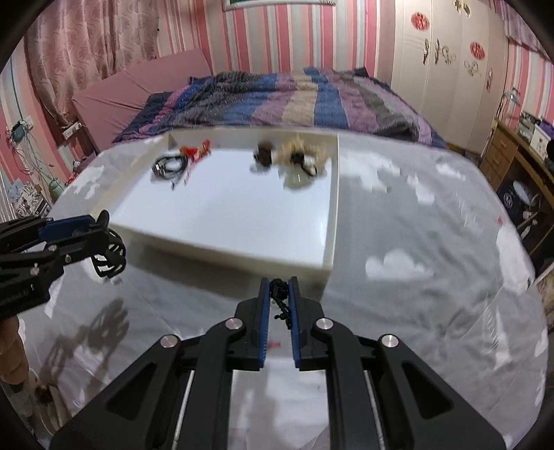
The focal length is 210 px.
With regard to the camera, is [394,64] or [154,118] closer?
[154,118]

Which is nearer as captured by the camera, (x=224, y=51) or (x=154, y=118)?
(x=154, y=118)

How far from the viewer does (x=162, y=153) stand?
1.186 ft

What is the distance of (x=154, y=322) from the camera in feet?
0.548

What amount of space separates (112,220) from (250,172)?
0.232 meters

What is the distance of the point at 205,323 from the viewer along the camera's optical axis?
16.9 cm

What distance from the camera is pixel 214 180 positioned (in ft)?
0.973

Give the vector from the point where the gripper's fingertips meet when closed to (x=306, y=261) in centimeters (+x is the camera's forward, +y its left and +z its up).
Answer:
(7.8, -2.7, 0.3)

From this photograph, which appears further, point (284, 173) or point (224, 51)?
point (224, 51)

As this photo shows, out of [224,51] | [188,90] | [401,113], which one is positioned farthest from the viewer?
[224,51]

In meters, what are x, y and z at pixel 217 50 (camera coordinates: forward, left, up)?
(2.010, 0.791, 2.340)

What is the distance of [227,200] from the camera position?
268 mm

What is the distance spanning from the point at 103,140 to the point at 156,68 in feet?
3.266

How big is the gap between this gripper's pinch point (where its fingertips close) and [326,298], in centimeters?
7.3

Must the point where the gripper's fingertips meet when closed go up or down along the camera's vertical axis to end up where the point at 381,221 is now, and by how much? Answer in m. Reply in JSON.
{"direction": "up", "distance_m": 0.044}

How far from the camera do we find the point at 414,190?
0.263m

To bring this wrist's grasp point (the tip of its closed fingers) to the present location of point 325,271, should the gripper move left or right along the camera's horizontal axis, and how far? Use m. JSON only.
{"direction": "right", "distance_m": 0.037}

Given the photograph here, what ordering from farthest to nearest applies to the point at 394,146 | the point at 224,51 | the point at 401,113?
the point at 224,51 > the point at 401,113 > the point at 394,146

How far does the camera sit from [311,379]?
13.6 cm

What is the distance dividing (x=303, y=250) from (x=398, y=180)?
0.624ft

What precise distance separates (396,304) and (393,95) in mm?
1844

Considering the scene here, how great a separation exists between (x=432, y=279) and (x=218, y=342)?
221mm

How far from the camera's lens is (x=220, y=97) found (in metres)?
1.326

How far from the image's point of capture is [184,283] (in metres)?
0.195

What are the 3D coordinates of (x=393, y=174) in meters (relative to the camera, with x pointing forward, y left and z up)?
(0.284, -0.176, 0.080)

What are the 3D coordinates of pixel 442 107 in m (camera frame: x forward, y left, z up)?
(1.529, -1.819, 1.320)

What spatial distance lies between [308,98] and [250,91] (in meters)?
0.482
